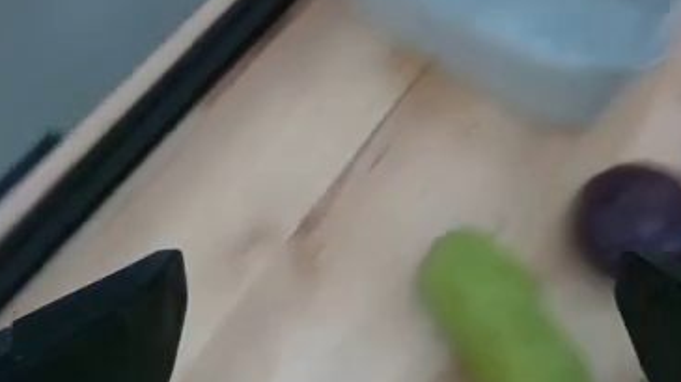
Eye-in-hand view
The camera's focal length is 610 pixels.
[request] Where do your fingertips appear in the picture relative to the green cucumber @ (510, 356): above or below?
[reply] above
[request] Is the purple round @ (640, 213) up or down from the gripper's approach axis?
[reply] down
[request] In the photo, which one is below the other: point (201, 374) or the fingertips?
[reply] point (201, 374)
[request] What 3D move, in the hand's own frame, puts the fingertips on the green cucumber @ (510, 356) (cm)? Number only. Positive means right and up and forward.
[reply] [+6.3, -11.4, +13.1]
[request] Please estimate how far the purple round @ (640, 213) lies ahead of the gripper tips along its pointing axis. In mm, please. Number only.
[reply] 171
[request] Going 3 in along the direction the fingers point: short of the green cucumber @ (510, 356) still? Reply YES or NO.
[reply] YES
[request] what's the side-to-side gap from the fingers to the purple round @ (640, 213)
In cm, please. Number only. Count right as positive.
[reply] +13.1
